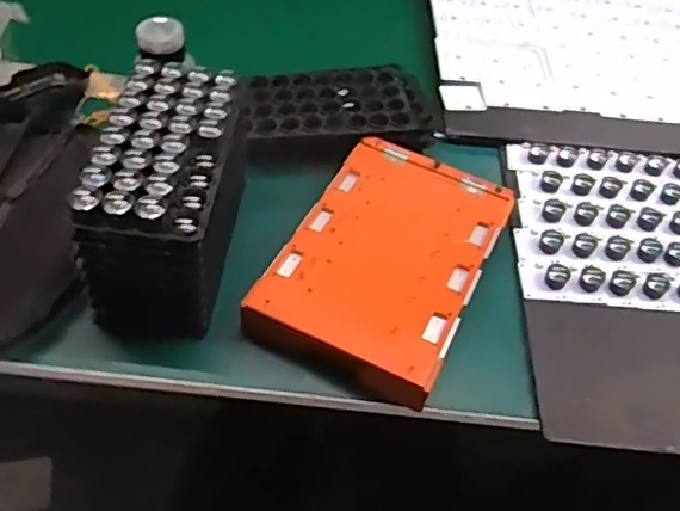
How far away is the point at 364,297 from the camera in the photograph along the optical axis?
1.857 ft

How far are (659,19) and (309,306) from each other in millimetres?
716

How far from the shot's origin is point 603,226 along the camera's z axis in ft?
2.231

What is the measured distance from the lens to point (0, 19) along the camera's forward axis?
2.095 ft

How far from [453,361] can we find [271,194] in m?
0.240

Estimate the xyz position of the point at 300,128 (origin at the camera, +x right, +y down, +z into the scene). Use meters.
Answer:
(-0.041, -0.129, 0.678)

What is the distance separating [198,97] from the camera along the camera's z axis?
561 millimetres

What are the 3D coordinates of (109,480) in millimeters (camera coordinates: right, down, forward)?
(-417, 406, 1208)

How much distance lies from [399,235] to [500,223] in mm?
105

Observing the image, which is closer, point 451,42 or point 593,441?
point 593,441

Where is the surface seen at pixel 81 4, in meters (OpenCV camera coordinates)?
(-0.418, -0.407, 1.083)

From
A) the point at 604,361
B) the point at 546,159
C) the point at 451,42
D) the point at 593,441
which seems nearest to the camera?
the point at 593,441

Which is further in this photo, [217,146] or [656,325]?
[656,325]

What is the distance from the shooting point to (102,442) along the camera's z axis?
1226 mm

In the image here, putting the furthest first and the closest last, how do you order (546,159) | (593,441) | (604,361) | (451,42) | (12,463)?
(12,463) → (451,42) → (546,159) → (604,361) → (593,441)

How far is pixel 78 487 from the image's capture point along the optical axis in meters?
1.196

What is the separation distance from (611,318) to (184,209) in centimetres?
39.9

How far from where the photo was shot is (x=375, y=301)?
1.853ft

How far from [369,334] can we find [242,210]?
0.198 metres

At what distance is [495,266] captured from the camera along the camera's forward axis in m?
0.648

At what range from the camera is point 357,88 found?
72.4cm

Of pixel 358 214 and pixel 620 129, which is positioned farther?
pixel 620 129

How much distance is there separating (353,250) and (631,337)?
0.876 feet
